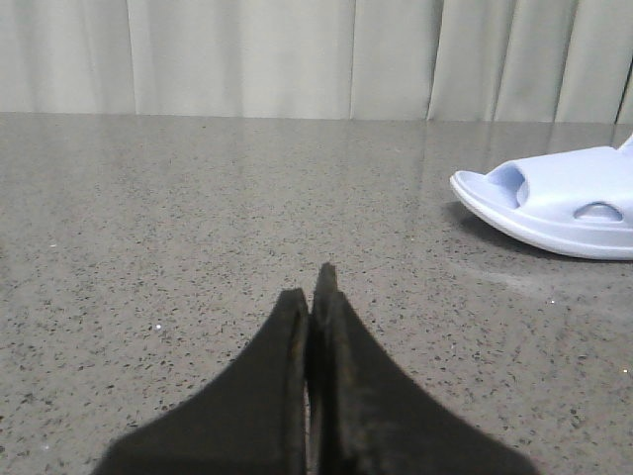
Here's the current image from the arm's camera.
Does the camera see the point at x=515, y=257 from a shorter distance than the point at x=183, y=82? Yes
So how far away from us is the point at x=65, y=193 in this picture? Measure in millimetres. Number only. 434
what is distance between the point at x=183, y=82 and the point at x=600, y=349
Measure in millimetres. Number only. 630
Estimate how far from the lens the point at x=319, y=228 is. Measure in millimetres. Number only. 378
